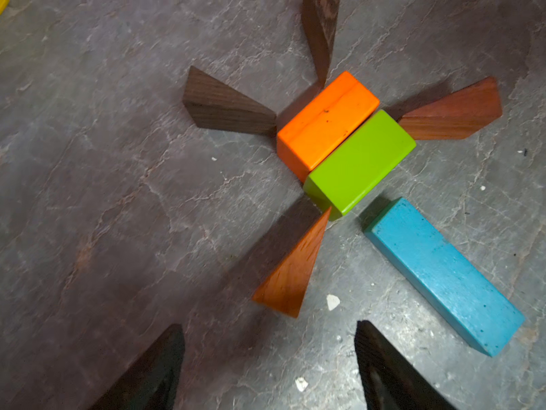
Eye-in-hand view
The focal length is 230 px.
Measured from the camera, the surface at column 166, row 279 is 0.15 m away.
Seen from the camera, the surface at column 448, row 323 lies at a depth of 0.14 m.
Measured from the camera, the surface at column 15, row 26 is 0.19 m away.
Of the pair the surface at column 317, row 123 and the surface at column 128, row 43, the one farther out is the surface at column 128, row 43.
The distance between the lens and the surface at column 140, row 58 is 0.18 m.
